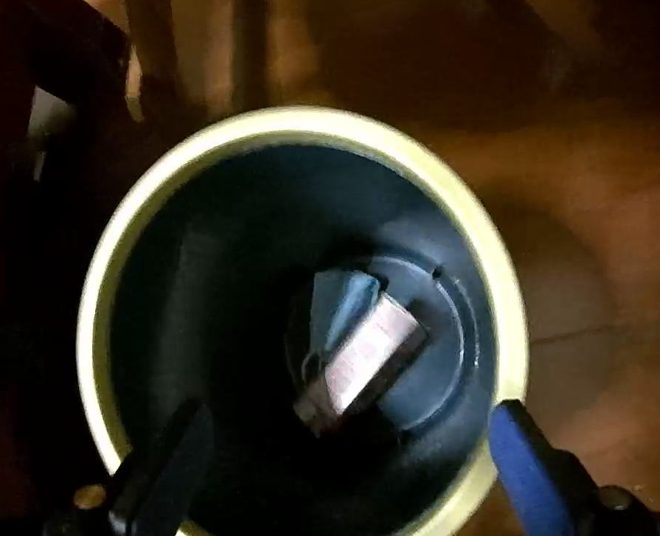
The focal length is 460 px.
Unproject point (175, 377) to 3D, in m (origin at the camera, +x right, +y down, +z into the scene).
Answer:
(-0.109, 0.076, 0.298)

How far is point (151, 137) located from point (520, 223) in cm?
47.0

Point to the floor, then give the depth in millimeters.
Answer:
[630, 250], 363 millimeters

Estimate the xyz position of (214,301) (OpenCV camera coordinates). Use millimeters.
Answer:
(-88, 25, 335)

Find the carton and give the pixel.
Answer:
(370,349)

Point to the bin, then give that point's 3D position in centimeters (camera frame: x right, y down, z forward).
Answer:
[91,293], at (-14.1, 1.4, 24.0)

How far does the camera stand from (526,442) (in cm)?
9.6

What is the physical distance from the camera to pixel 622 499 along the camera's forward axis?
7.1 centimetres

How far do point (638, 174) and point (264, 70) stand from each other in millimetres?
441

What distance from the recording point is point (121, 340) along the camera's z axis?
0.258m

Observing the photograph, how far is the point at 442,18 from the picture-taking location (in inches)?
17.93

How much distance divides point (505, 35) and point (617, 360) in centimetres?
36.3

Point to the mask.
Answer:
(345, 306)

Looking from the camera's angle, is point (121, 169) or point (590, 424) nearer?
point (590, 424)

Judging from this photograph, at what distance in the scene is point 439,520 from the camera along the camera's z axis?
0.166m

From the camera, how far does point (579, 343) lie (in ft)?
1.207

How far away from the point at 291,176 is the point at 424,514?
0.642ft

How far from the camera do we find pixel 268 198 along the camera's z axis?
0.287m

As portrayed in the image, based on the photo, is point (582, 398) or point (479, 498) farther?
point (582, 398)

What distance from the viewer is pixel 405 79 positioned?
46.0cm

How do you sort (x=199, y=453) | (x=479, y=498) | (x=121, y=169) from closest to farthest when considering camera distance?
(x=199, y=453), (x=479, y=498), (x=121, y=169)
